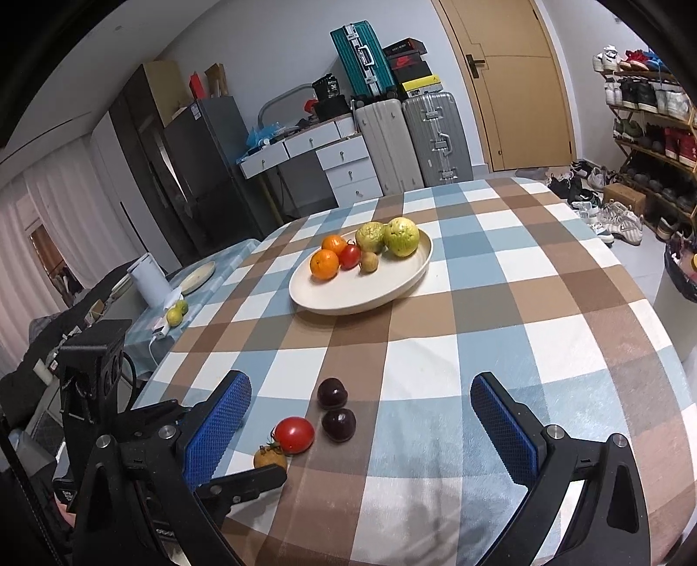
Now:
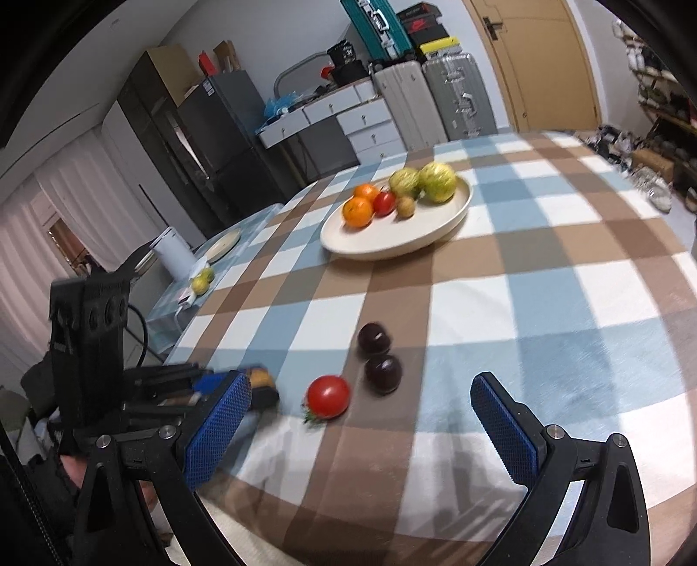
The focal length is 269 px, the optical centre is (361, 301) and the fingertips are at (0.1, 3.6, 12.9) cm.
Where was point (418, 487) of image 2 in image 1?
[371, 523]
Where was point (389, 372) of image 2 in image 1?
[344, 424]
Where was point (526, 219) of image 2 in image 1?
[483, 275]
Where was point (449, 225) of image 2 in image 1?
[408, 283]
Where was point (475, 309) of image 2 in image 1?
[425, 367]
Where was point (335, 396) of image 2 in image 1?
[300, 435]
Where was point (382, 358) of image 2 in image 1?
[338, 411]
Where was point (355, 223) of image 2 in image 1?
[321, 275]
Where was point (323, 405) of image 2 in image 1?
[289, 442]
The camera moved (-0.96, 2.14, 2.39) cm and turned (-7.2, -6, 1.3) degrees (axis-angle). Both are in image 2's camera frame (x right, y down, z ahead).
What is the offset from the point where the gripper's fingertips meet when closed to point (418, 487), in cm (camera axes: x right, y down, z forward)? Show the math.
Same point in image 1: (371, 523)
Lens distortion: too large to triangulate
Depth ≈ 12.6 cm
Right of the camera ≈ 3.3 cm
Down from the camera ≈ 10.8 cm
From the fingertips = (right, down, depth) - fingertips = (3.3, 10.8, 12.6) - (0.1, 3.6, 12.9) = (3.2, 7.2, -0.3) cm
Is that point where the fingertips would close? no
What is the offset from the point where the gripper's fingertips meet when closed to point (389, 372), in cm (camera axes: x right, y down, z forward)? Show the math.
Same point in image 1: (344, 424)
Lens distortion: too large to triangulate
Depth ≈ 17.5 cm
Right of the camera ≈ 1.9 cm
Down from the camera ≈ 4.8 cm
From the fingertips = (right, down, depth) - fingertips = (1.9, 4.8, 17.5) - (0.1, 3.6, 12.9) = (1.8, 1.2, 4.6) cm
Is that point where the fingertips would close? no
